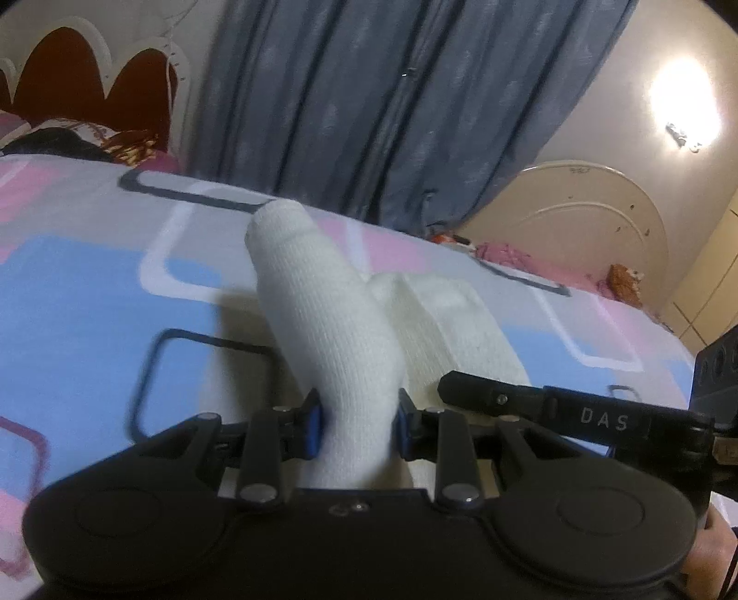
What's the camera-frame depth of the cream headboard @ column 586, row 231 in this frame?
57.1 in
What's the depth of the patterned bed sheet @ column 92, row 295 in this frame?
9.6 in
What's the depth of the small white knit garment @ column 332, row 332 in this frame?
5.8 in
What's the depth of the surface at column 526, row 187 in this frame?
51.8 in
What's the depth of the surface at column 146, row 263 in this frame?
11.0 in
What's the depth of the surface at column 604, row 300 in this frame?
23.7 in
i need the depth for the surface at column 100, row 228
11.0 in
